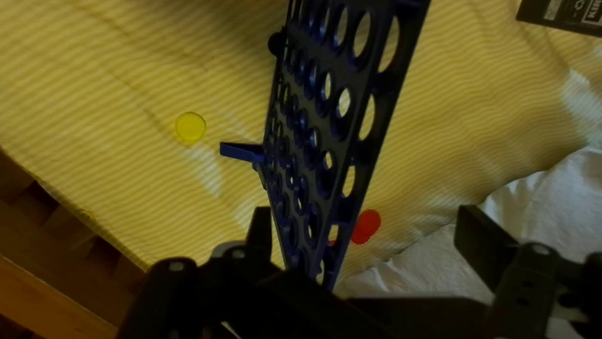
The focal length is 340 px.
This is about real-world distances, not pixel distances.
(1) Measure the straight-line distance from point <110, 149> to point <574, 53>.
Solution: 55.2 centimetres
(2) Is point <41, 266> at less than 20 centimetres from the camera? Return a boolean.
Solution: false
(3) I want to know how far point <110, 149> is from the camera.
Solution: 37.9 centimetres
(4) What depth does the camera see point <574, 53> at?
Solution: 41.6 centimetres
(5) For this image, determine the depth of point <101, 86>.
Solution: 34.5 centimetres
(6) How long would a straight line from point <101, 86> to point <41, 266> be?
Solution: 18.5 centimetres
